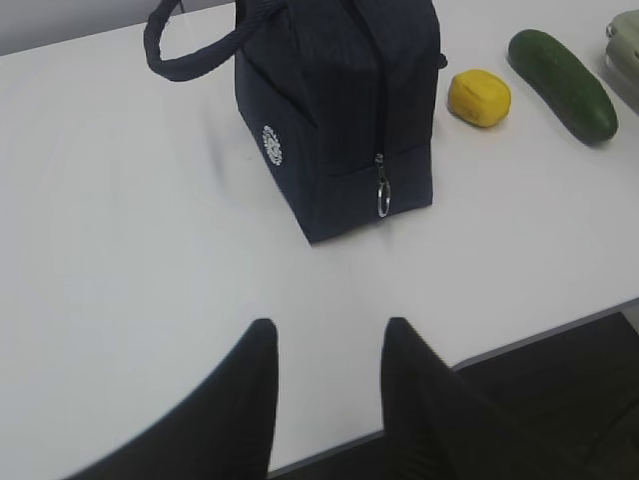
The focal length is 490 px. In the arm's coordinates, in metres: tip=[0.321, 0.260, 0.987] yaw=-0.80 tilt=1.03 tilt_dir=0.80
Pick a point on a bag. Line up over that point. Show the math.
Bag: pixel (339, 111)
Spot straight below the gripper: below the image
Offset right in the image ≈ 0.005 m
Offset up in the image ≈ 0.235 m
Image right, in the arm's axes = (cos(yaw), sin(yaw)) = (cos(-0.80), sin(-0.80)) = (0.697, -0.717)
Image up, in the arm's axes = (-sin(yaw), cos(yaw)) = (0.717, 0.697)
Move = offset right × image right + offset up × image up = 0.005 × (0.697, -0.717) + 0.235 × (0.717, 0.697) = (0.172, 0.160) m
New position = tip + move = (0.321, 0.260) + (0.172, 0.160) = (0.493, 0.420) m
Distance to move = √(0.172² + 0.160²) = 0.235 m
Lined up before moving (within 0.02 m)? 0.235 ≥ 0.02, so no
